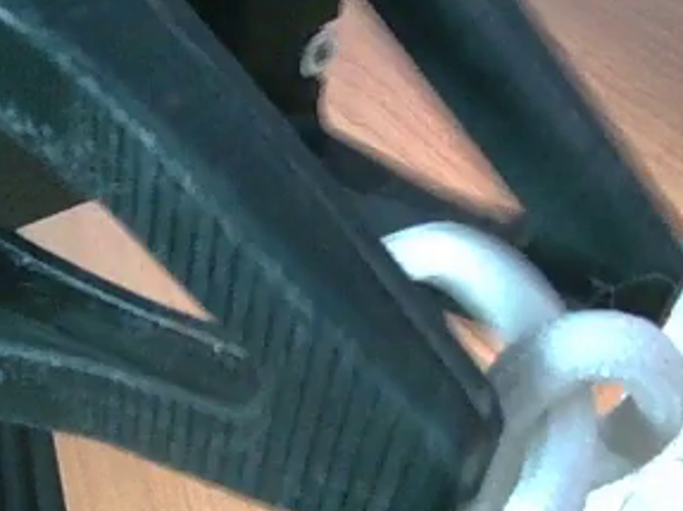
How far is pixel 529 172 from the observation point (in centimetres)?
8.4

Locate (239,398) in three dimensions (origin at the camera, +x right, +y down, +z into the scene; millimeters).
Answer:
(-8, 11, 74)

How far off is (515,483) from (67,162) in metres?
0.039

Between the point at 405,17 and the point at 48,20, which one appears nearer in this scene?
the point at 48,20

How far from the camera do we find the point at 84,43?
6.2cm

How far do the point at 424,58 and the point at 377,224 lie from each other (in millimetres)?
20

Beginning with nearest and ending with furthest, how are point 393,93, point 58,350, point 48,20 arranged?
point 48,20
point 58,350
point 393,93

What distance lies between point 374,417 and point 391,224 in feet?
0.122

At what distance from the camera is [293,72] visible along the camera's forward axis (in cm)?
12.2

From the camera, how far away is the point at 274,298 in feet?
0.214

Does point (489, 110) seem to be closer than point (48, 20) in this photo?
No

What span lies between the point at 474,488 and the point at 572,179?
30mm

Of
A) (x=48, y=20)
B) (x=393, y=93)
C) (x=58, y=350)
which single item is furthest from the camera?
(x=393, y=93)

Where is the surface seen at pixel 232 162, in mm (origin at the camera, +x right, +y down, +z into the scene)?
(-7, -6, 64)

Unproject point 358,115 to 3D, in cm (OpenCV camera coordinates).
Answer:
(0.6, -5.0, 33.2)

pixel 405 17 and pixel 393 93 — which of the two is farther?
pixel 393 93

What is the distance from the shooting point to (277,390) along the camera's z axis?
0.070 meters

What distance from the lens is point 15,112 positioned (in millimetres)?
66

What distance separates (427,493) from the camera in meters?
0.067

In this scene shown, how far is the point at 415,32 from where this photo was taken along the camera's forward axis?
0.088 metres

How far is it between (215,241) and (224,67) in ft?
0.041

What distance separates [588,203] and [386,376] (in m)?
0.029

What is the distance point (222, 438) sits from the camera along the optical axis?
3.01 inches
